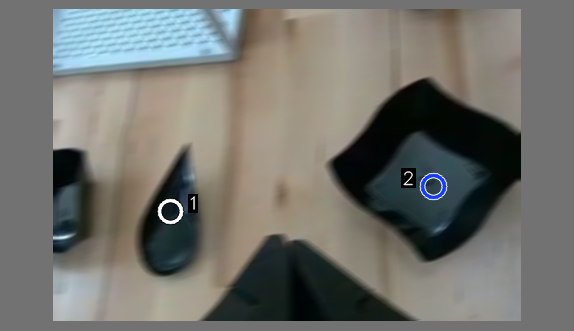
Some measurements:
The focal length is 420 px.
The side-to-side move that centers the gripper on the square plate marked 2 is 4 in right.
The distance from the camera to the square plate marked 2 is 11 in.
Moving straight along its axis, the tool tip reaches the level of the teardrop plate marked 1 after 8 in.
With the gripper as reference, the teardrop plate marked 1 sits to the left.
